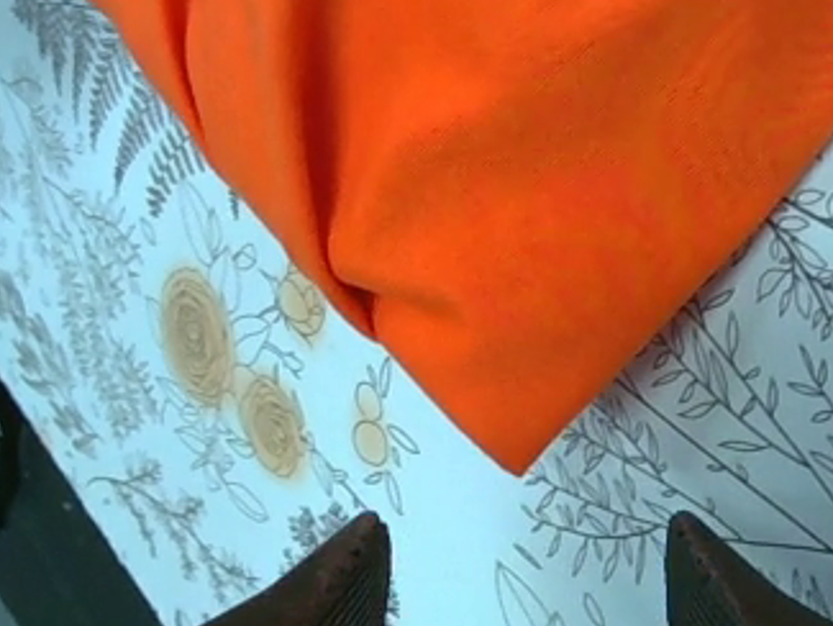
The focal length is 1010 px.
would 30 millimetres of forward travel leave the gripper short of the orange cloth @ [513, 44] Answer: yes
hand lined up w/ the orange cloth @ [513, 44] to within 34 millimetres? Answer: no
